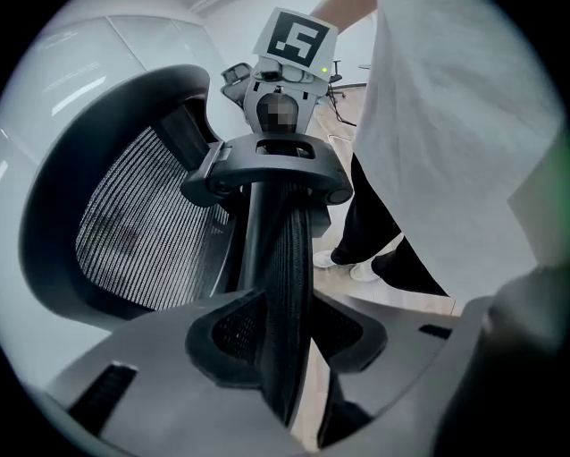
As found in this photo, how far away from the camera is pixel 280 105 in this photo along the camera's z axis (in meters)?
0.15

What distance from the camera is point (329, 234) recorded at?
949mm

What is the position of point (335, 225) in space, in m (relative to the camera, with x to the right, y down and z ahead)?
(0.372, -0.019, 0.958)

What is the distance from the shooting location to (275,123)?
175mm

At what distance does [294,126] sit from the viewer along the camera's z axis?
6.86 inches

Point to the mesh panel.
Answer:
[141, 231]

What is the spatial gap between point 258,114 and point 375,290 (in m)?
0.95

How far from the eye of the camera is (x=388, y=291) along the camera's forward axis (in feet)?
2.13

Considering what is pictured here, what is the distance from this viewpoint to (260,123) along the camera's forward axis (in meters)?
0.17

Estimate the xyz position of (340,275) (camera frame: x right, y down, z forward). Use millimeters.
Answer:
(356, 304, 800)

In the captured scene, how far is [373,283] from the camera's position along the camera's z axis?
0.70 metres

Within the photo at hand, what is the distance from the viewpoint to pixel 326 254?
869mm
